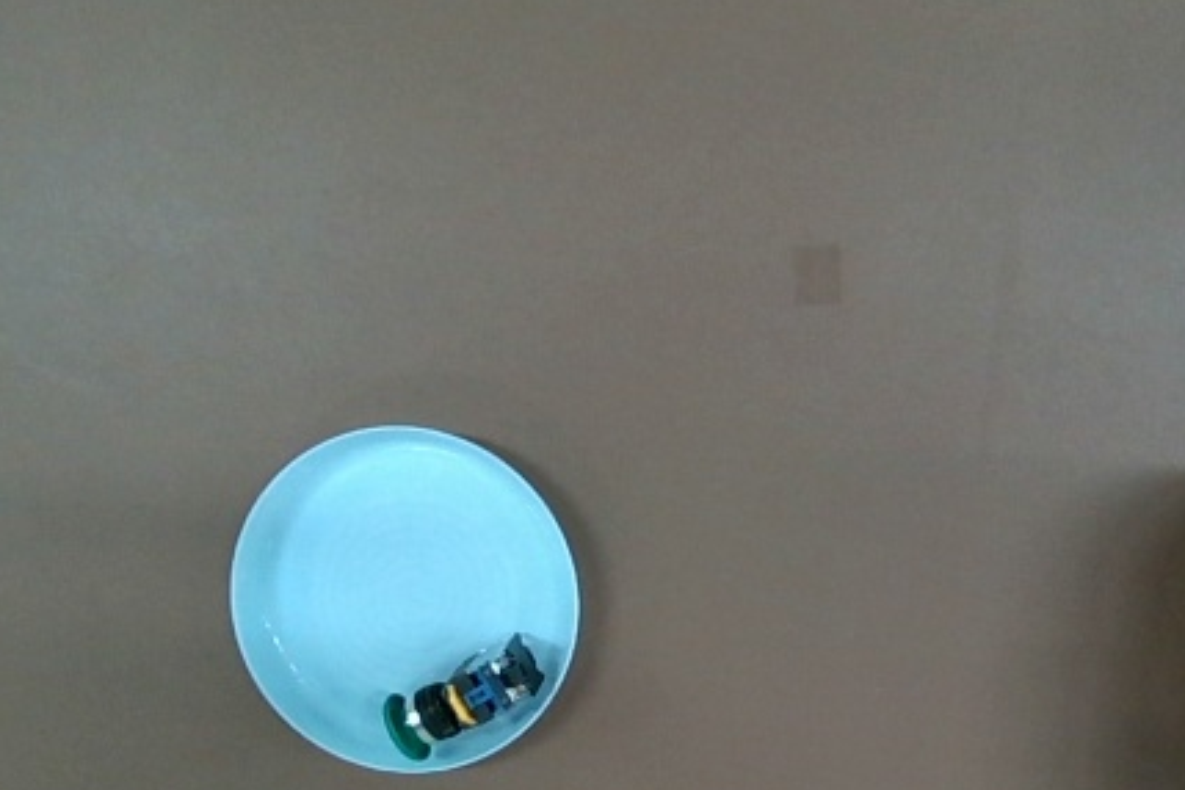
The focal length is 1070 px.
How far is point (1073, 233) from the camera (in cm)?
53.6
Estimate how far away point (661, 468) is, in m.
0.563
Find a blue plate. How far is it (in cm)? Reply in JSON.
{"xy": [368, 570], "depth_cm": 57.5}
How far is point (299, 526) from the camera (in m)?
0.571
